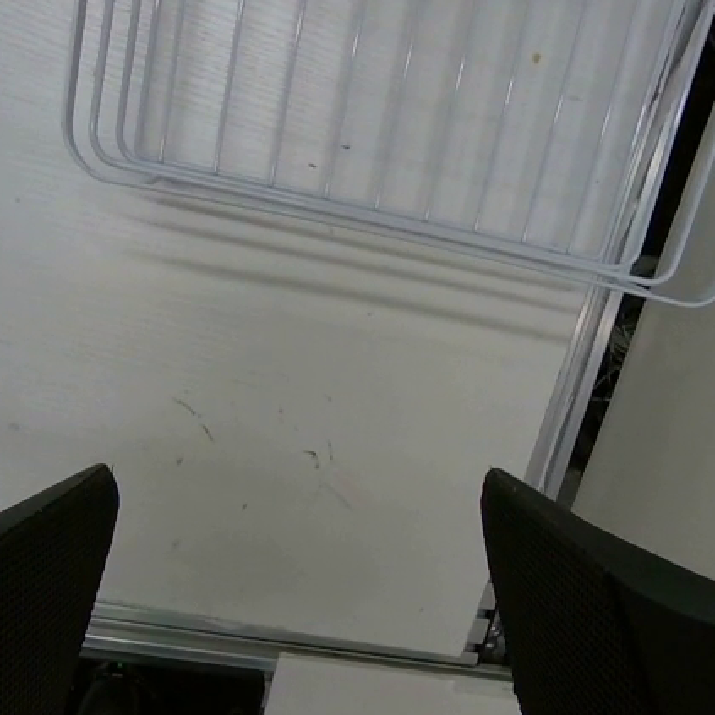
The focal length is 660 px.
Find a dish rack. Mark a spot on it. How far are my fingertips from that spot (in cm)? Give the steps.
Where the fingertips would meet: at (298, 482), depth ≈ 14.9 cm
Dish rack: at (497, 127), depth ≈ 39.0 cm
Ahead = object depth − fingertip depth = 39.0 − 14.9 = 24.1 cm
Right of the fingertips ≈ 10.8 cm
Down from the fingertips ≈ -18.3 cm
Total distance = √(ahead² + right² + down²) = √(24.1² + 10.8² + (-18.3)²) = 32.1 cm
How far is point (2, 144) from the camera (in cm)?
35.8
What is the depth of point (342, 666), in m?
0.466
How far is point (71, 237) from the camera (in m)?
0.375
